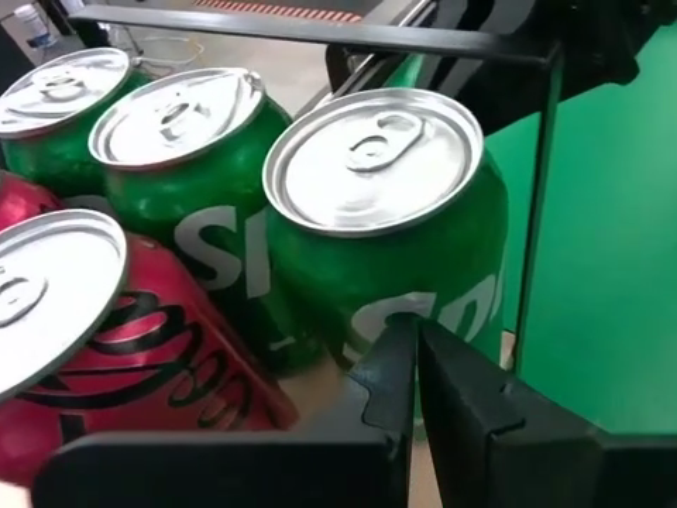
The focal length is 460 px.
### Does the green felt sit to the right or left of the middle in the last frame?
right

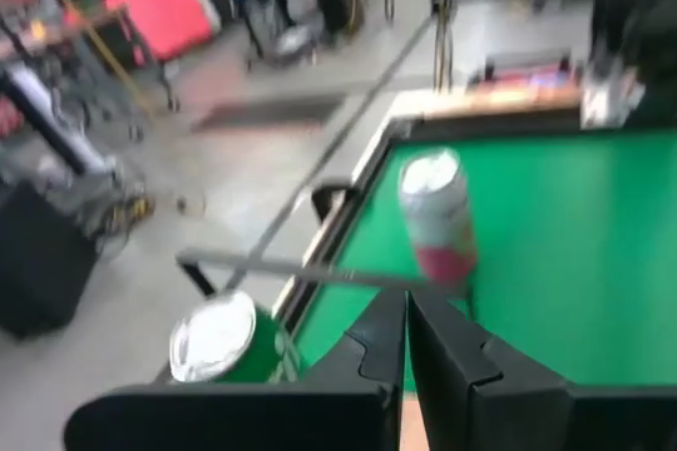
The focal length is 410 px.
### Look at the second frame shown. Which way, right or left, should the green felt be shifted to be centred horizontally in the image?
left

